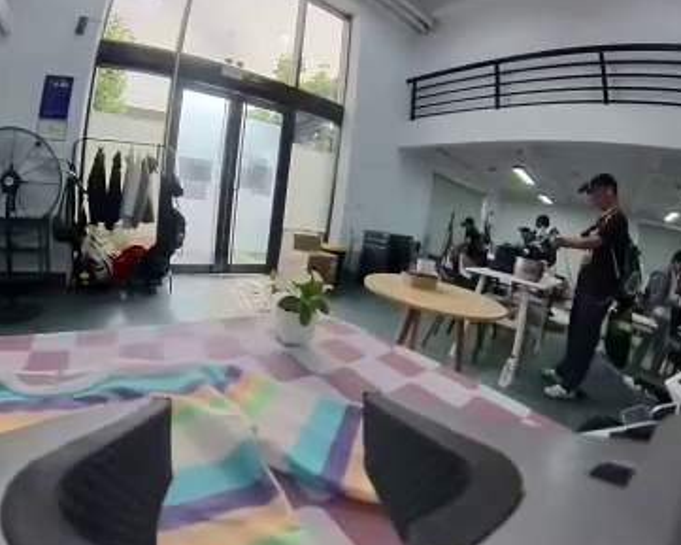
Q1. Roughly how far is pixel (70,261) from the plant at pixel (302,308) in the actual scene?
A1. ~297 cm

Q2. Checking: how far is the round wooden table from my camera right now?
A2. Around 120 cm.

